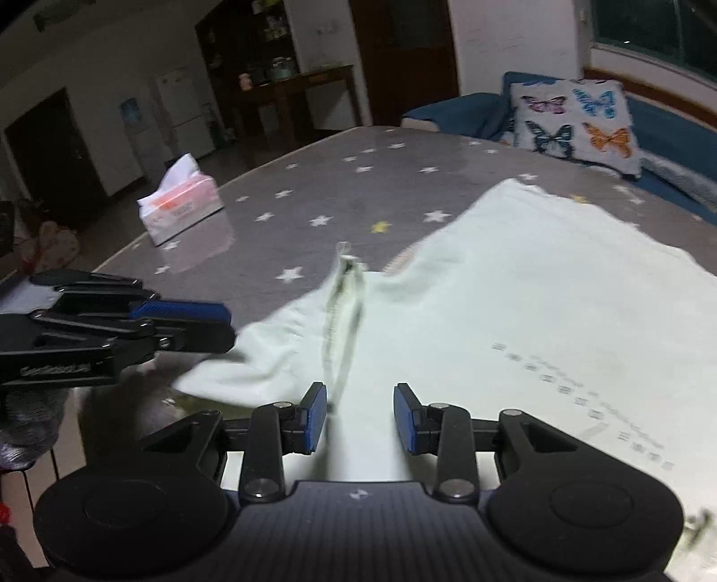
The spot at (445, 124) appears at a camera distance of one hundred twenty-four centimetres.
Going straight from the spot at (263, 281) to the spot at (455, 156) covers thirty-six centimetres.
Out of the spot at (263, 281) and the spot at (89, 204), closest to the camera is the spot at (263, 281).
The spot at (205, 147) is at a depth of three hundred ninety-two centimetres.
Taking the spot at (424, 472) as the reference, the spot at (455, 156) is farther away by thirty-one centimetres.
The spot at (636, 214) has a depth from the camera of thirty centimetres.
